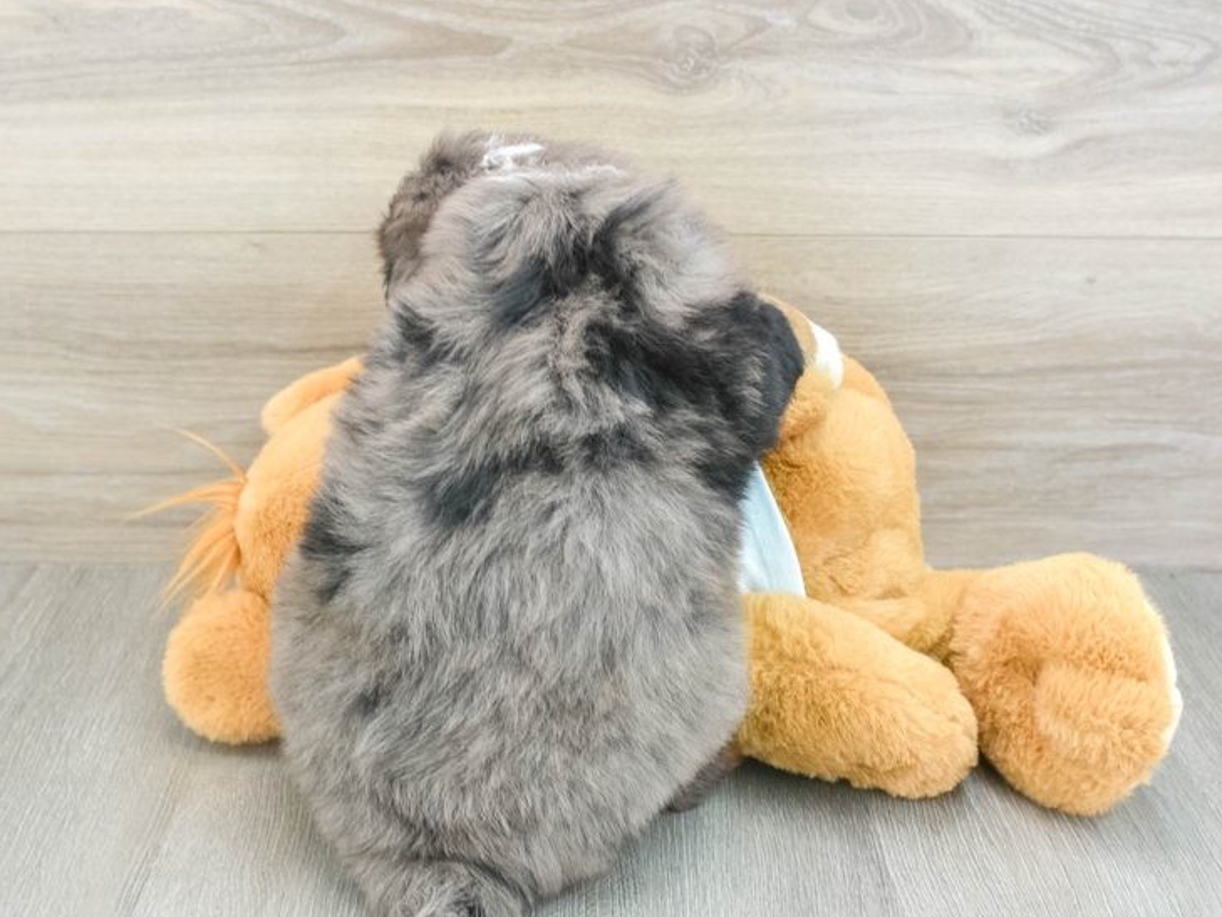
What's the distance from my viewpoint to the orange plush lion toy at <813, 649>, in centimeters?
About 49.2 centimeters.

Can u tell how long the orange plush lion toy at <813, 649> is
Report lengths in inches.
About 14.2 inches.

